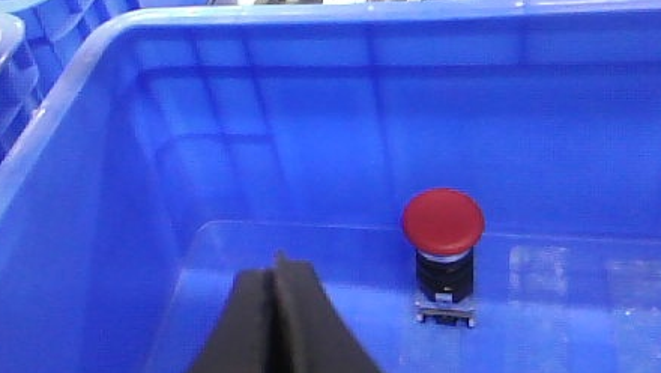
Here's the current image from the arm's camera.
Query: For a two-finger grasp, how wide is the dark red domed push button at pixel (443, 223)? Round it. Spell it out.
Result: Three centimetres.
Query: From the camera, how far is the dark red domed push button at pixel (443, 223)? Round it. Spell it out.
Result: Thirty-six centimetres.
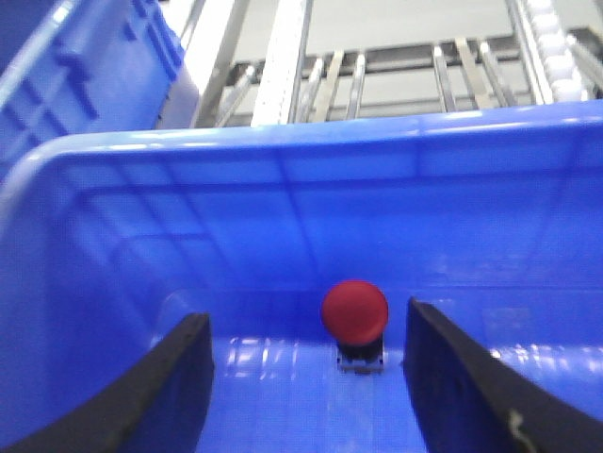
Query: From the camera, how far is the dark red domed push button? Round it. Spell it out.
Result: Twenty-six centimetres.
